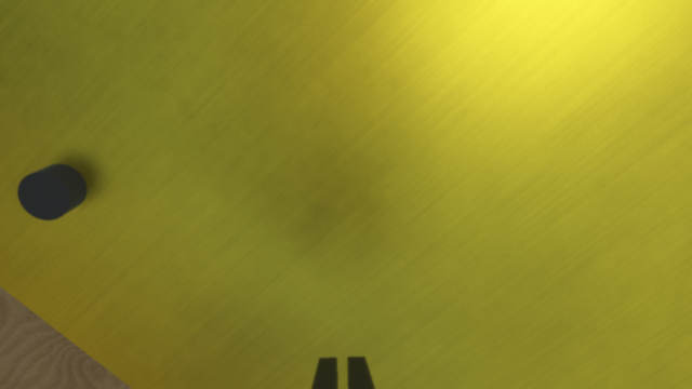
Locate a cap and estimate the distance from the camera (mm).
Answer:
(52, 191), 145 mm

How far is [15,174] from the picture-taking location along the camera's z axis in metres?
0.154

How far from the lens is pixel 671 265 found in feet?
0.553

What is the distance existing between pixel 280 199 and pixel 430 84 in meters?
0.061

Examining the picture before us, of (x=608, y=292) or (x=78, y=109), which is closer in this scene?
(x=78, y=109)

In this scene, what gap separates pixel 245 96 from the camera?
5.83 inches

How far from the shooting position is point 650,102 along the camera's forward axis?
151 mm

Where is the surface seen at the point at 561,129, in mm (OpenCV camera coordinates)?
(69, -21, 153)

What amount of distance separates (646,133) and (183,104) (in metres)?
0.148

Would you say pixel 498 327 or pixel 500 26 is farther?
pixel 498 327

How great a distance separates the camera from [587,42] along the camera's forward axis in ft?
0.476

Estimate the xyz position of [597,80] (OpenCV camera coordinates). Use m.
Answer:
(0.078, -0.035, 0.148)

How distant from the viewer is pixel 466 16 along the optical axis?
142 millimetres

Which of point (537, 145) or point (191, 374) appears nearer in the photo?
point (537, 145)

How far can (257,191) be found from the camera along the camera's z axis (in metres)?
0.157

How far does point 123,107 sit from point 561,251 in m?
0.153

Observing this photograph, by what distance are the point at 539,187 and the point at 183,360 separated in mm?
141

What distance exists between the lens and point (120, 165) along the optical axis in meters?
0.154
